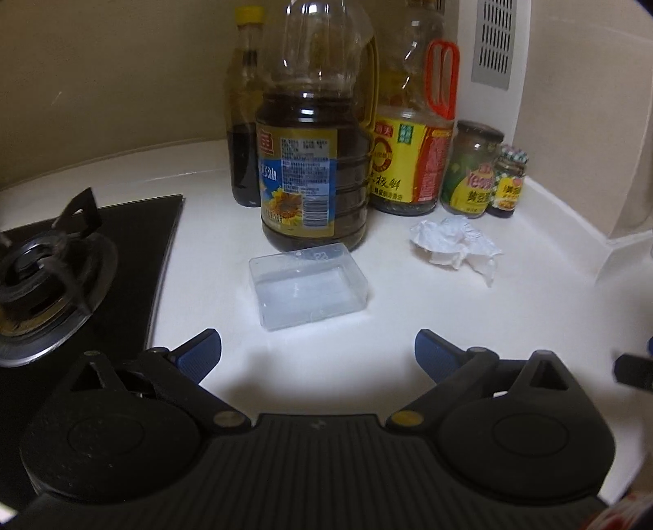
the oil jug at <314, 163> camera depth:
23.0 cm
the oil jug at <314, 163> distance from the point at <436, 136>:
16.5 cm
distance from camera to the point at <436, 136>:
30.2 cm
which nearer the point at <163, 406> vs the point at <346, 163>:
the point at <163, 406>
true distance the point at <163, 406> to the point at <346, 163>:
21.9 cm
